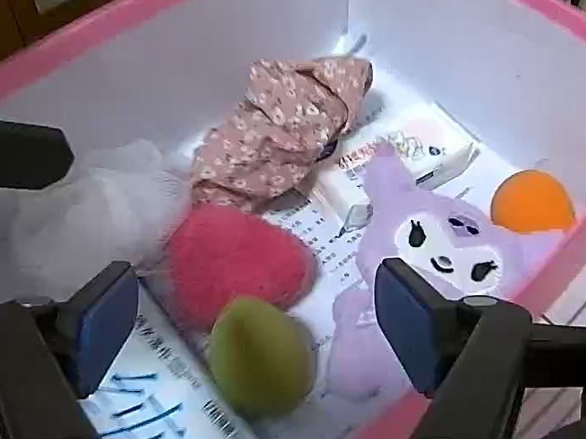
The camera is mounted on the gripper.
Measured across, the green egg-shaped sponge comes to 40 mm.
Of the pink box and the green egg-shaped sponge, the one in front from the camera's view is the green egg-shaped sponge.
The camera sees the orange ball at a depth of 262 mm.
